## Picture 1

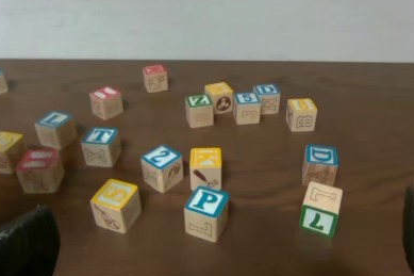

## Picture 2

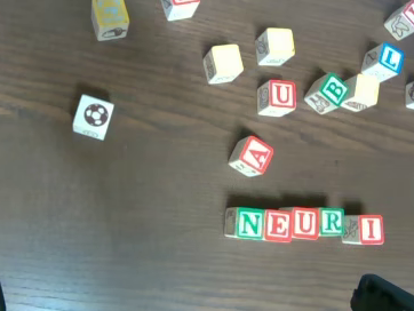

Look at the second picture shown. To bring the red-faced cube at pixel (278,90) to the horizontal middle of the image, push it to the left.
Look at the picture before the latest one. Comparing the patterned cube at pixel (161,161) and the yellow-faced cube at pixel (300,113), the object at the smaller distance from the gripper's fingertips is the patterned cube.
